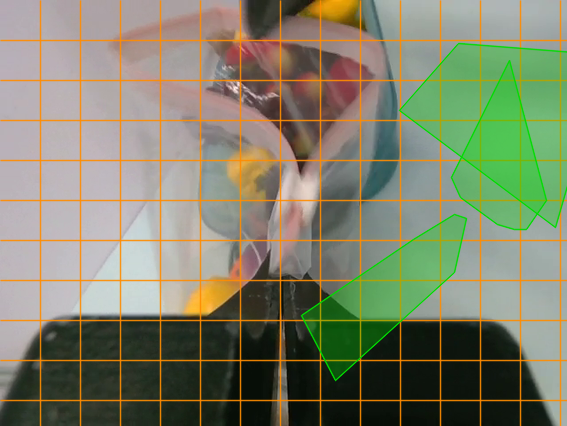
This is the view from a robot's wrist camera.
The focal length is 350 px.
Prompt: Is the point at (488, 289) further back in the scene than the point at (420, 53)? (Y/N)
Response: N.

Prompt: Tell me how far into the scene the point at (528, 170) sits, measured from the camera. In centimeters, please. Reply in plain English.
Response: Somewhere near 28 centimetres.

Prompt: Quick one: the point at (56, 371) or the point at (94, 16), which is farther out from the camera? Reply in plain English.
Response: The point at (94, 16).

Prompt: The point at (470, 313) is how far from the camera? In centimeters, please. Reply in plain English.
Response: Looks like 26 centimetres.

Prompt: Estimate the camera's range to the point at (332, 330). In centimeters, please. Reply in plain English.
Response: 4 centimetres, roughly.

